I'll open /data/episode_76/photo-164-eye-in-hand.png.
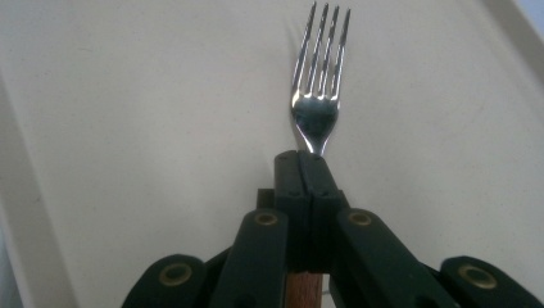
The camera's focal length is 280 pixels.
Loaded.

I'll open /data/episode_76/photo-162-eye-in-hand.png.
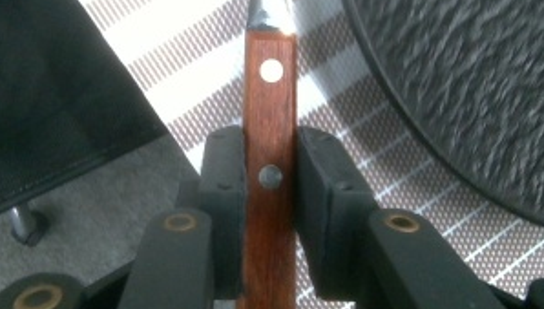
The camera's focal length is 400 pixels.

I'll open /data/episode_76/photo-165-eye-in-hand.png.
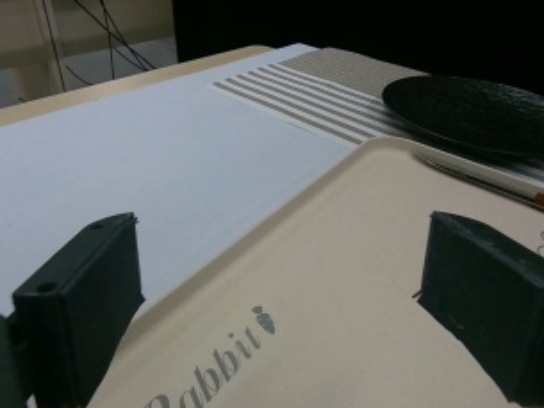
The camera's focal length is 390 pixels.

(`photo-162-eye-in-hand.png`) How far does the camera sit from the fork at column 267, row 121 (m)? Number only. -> 0.094
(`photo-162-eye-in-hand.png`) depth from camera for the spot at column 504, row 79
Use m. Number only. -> 0.136
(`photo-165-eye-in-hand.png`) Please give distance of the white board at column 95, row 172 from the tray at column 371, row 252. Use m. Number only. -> 0.233
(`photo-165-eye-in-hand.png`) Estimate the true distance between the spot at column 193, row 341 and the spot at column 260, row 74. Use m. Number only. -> 0.439
